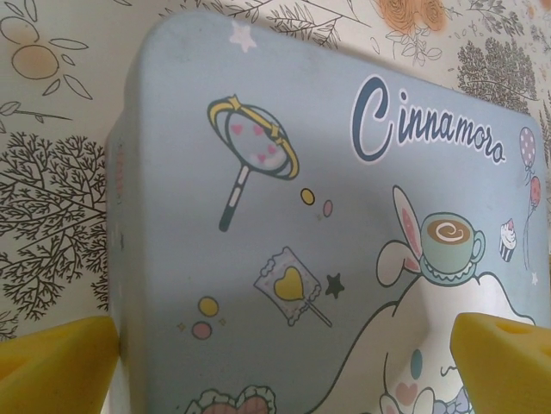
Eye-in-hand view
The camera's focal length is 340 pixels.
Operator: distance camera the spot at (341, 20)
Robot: Approximately 18.9 cm
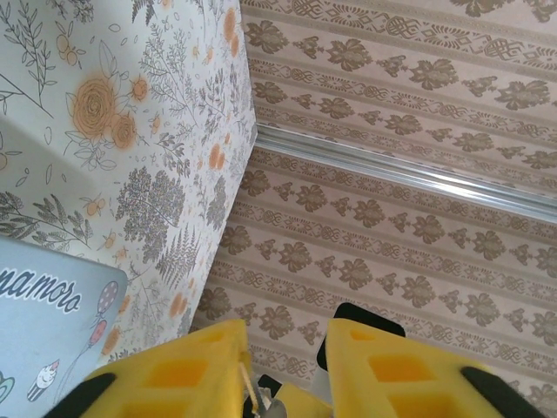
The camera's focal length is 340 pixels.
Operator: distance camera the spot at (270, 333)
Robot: Approximately 68.7 cm
